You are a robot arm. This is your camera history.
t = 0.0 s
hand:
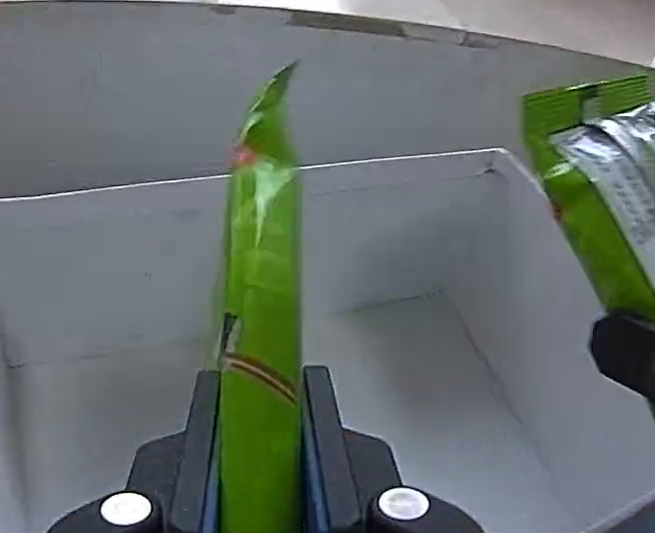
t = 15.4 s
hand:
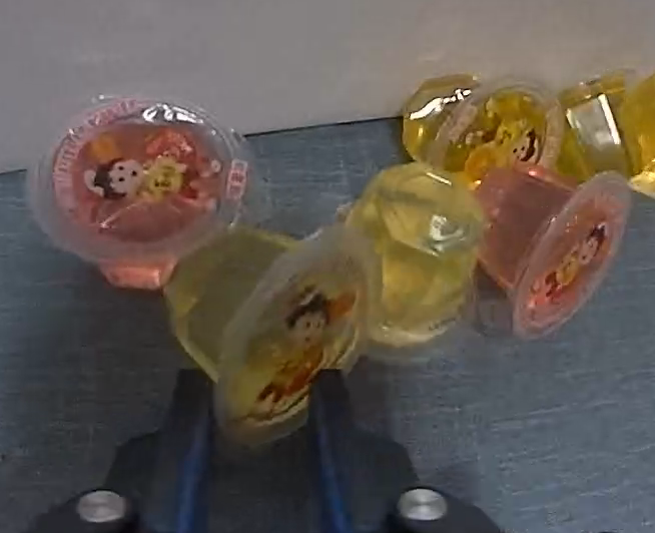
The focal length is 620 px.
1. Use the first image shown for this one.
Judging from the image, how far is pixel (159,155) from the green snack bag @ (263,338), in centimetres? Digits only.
39.5
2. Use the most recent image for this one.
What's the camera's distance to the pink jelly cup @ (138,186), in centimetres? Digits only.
12.3
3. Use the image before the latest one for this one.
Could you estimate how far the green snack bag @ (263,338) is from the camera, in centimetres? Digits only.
10.5
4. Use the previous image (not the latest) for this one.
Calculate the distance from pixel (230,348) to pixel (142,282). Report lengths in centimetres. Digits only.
21.0
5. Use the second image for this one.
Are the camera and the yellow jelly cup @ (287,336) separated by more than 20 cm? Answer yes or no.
No
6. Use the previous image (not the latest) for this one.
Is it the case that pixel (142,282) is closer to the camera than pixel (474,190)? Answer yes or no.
Yes
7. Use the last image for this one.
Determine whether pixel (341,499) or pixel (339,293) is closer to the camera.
pixel (341,499)
